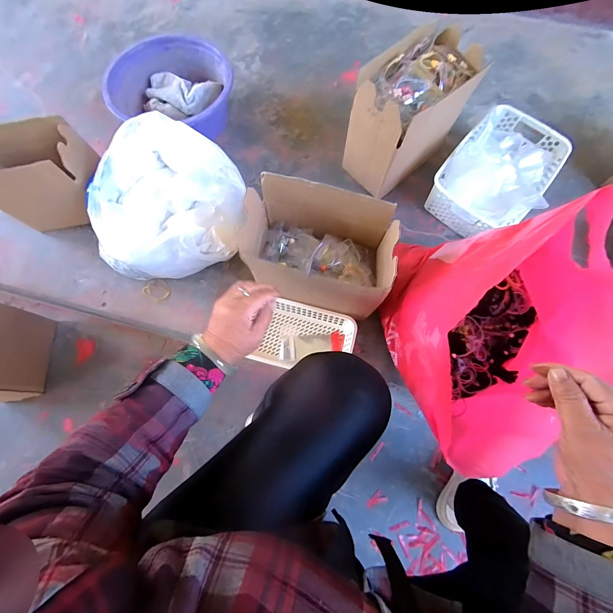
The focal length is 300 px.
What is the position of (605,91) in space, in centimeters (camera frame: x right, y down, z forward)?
(87.3, -62.9, 86.3)

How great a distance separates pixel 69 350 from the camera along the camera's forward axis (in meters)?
0.813

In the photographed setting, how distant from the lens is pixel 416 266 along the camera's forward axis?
57.8 centimetres

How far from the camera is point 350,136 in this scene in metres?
0.638

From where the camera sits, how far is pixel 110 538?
23.3 cm

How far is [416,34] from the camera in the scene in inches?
21.62

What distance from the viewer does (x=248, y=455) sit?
13.70 inches

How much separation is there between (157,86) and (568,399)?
99.5 centimetres

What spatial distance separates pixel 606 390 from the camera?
0.842 feet

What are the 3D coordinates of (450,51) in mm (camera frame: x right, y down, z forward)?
(284, -504, 583)

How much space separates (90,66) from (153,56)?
262 millimetres

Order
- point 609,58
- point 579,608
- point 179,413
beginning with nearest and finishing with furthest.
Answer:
point 579,608 → point 179,413 → point 609,58

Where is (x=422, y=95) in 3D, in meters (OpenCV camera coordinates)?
(0.212, -0.385, 0.540)

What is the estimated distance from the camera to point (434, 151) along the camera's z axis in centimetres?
73.5

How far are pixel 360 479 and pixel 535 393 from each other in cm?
53.7

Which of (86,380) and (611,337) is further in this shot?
(86,380)

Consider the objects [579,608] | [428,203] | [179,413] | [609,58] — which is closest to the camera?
[579,608]

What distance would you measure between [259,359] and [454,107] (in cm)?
63.8

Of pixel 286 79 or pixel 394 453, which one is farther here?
pixel 286 79

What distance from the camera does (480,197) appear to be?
0.671m

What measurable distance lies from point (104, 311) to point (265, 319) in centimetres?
46.8

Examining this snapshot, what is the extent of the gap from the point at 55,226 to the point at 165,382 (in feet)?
1.973

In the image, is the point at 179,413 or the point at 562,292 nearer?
the point at 179,413
